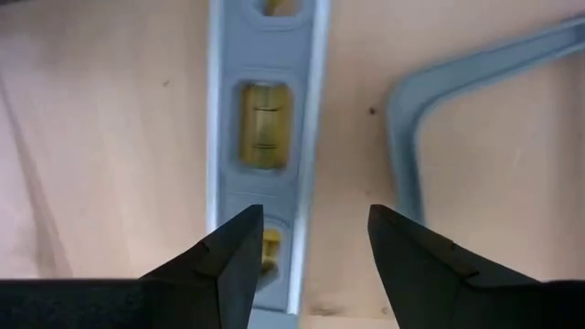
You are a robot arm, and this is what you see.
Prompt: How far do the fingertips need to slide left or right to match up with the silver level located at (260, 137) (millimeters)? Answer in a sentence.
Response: Measured left/right from the fingertips, the silver level located at (260, 137) sits 23 mm left.

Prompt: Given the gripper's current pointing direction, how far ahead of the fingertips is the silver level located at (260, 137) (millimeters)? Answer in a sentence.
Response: Projected onto the approach axis, the distance from the fingertips to the silver level located at (260, 137) comes to 12 mm.

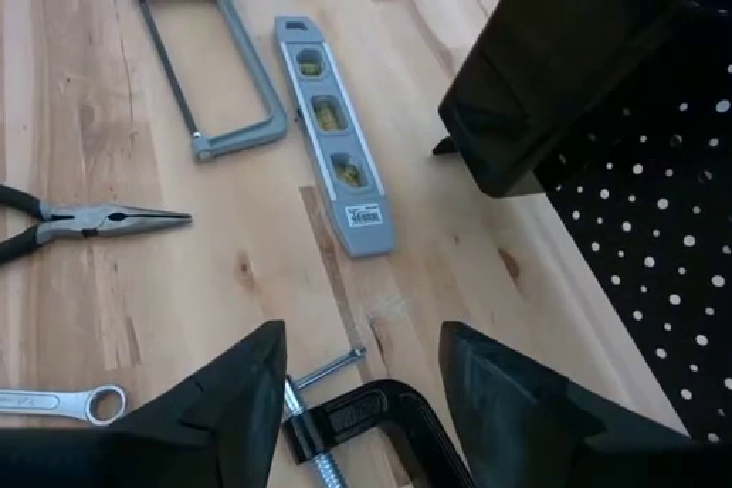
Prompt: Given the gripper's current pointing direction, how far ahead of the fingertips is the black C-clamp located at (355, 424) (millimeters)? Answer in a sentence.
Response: Projected onto the approach axis, the distance from the fingertips to the black C-clamp located at (355, 424) comes to 100 mm.

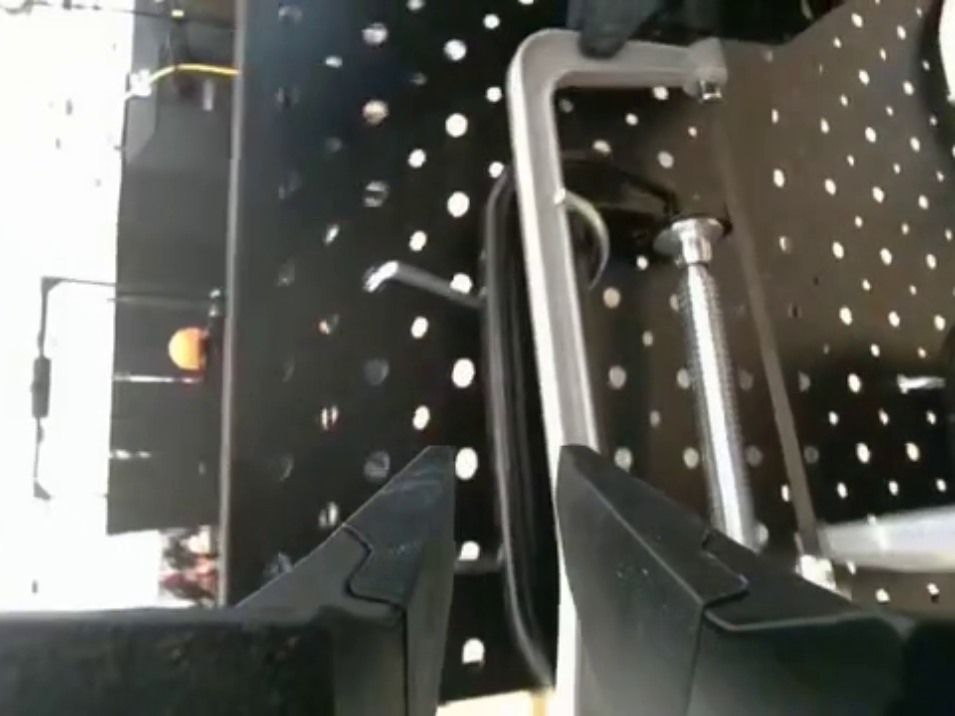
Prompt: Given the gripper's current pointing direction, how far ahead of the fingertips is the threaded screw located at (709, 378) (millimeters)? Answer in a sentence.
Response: Projected onto the approach axis, the distance from the fingertips to the threaded screw located at (709, 378) comes to 76 mm.

